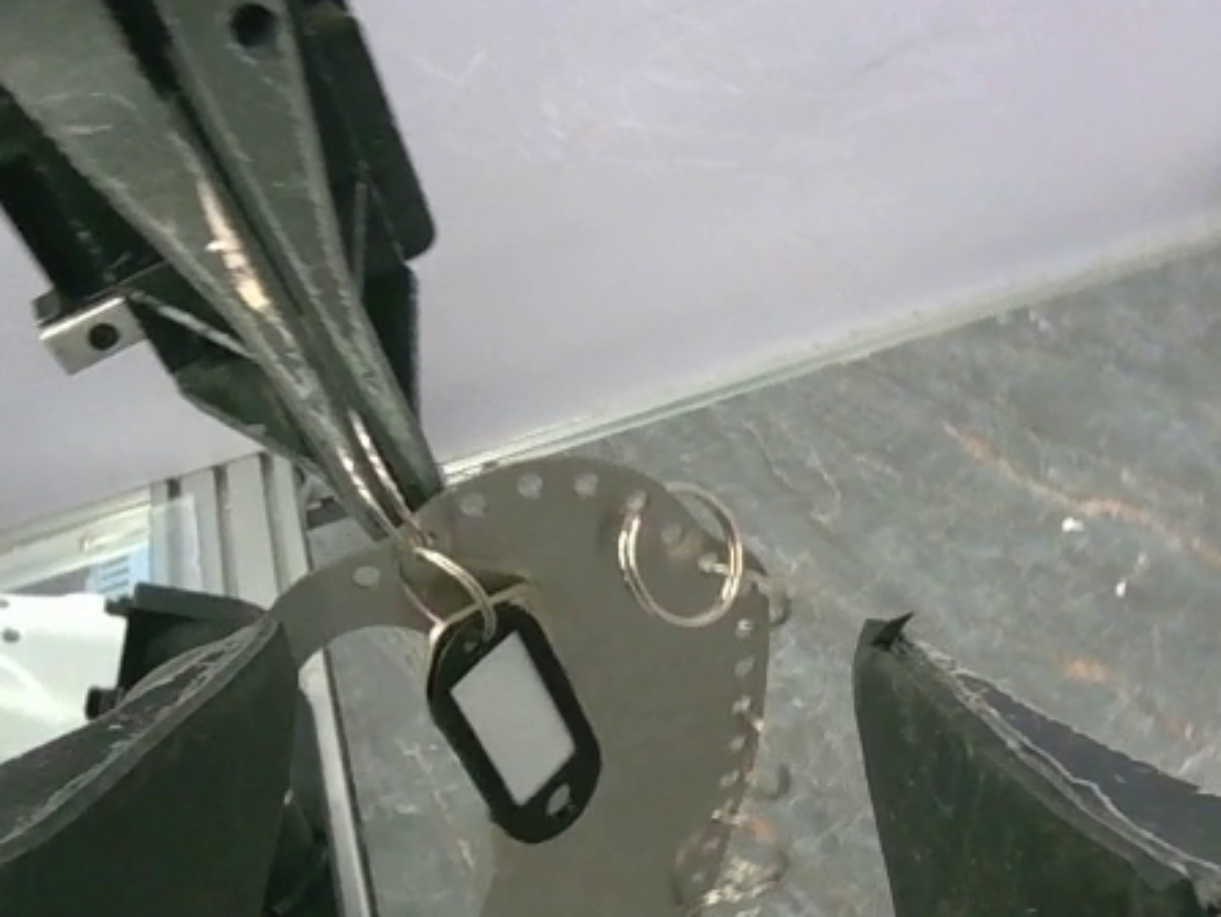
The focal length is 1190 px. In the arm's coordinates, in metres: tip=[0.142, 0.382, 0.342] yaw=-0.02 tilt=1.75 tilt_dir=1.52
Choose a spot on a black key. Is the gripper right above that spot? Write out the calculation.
Black key: at (518, 726)
Where the gripper would land: below the picture
Offset right in the picture ≈ -0.014 m
Offset up in the picture ≈ 0.016 m
Picture right, in the arm's axes = (cos(yaw), sin(yaw)) = (cos(-0.02), sin(-0.02)) = (1.000, -0.020)
Picture up, in the arm's axes = (-sin(yaw), cos(yaw)) = (0.020, 1.000)
Move = offset right × picture right + offset up × picture up = -0.014 × (1.000, -0.020) + 0.016 × (0.020, 1.000) = (-0.014, 0.016) m
Target = tip + move = (0.142, 0.382) + (-0.014, 0.016) = (0.128, 0.398) m
Length of the move = √((-0.014)² + 0.016²) = 0.021 m
Lined up (within 0.02 m)? 0.021 ≥ 0.02, so no
